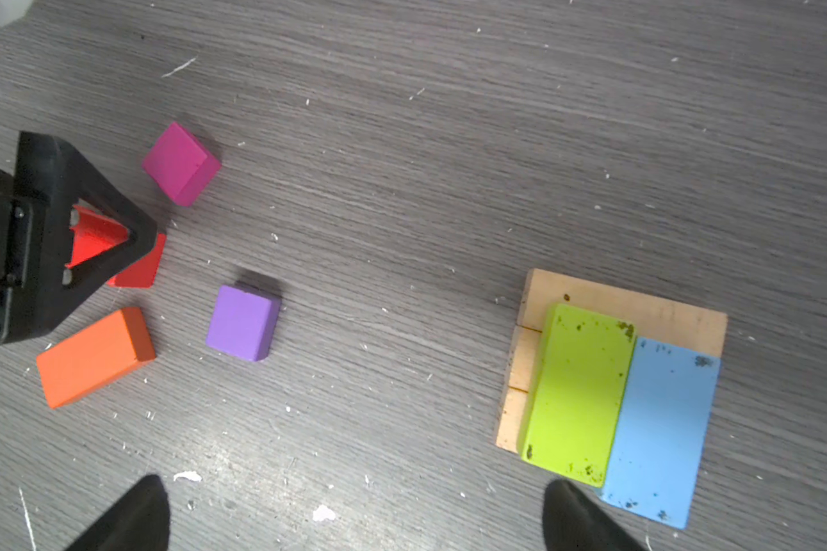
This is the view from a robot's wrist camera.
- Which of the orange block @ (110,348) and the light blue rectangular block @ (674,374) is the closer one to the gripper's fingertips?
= light blue rectangular block
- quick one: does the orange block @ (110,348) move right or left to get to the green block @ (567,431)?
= right
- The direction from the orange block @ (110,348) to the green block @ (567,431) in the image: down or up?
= down
